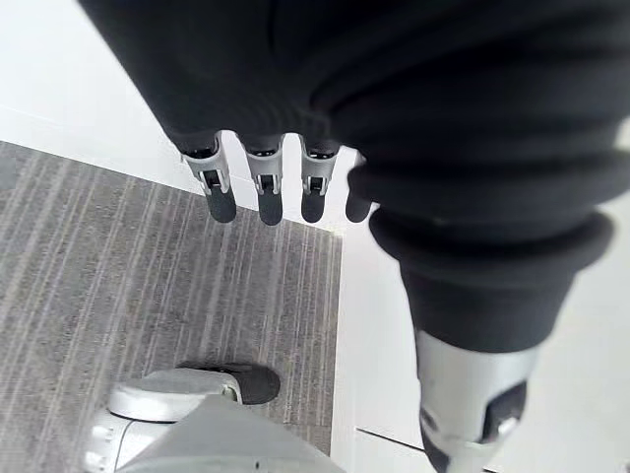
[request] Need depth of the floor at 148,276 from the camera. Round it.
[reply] 0.63 metres
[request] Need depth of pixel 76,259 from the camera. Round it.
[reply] 0.59 metres
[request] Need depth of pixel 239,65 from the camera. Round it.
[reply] 0.06 metres
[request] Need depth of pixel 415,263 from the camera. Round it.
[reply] 0.07 metres
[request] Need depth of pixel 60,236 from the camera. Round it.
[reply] 0.60 metres
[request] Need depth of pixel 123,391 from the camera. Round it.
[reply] 0.26 metres
